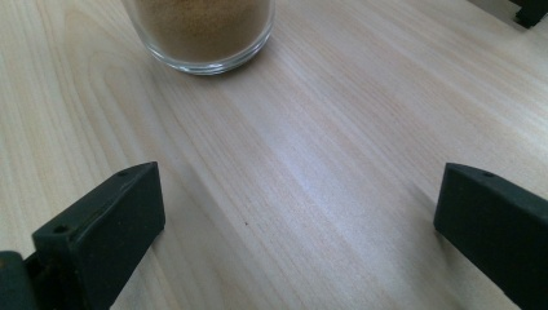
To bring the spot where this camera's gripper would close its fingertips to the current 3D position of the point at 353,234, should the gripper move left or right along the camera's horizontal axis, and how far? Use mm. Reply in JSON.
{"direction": "right", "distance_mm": 28}

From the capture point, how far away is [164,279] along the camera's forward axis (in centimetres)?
11.9

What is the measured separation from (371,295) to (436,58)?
149mm

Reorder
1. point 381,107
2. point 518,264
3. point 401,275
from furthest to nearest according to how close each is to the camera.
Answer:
point 381,107, point 401,275, point 518,264

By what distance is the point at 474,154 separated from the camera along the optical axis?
14.6cm

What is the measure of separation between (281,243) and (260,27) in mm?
119

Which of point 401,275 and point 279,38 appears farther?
point 279,38

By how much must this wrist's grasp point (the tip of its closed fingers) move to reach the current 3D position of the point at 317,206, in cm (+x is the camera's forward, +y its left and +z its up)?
(2.2, -1.2, -1.8)

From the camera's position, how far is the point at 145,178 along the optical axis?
0.085m

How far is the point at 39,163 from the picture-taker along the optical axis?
14.6 centimetres

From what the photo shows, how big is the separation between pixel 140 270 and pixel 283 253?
5.8cm

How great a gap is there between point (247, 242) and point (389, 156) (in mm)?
84

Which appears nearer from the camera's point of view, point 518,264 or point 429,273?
point 518,264

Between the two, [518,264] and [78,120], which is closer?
[518,264]

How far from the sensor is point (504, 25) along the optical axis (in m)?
0.192

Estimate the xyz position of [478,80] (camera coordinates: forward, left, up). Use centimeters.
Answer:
(16.9, -12.4, 4.5)

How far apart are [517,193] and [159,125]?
15.4cm

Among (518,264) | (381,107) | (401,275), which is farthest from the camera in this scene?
(381,107)

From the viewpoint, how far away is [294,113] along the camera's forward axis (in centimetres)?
16.0

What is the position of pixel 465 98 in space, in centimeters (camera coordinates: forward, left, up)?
(16.3, -11.2, 3.3)

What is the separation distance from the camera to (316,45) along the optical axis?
0.184 metres

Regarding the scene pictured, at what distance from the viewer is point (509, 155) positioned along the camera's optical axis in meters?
0.146

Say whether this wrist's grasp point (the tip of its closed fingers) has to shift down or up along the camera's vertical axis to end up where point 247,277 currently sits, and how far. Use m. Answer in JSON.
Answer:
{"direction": "down", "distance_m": 0.046}

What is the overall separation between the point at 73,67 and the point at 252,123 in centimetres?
12.3

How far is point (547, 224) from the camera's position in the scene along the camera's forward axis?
0.061 m

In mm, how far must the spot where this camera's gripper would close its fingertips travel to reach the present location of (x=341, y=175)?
39

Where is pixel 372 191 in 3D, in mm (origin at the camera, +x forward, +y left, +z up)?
(138, -49, -18)
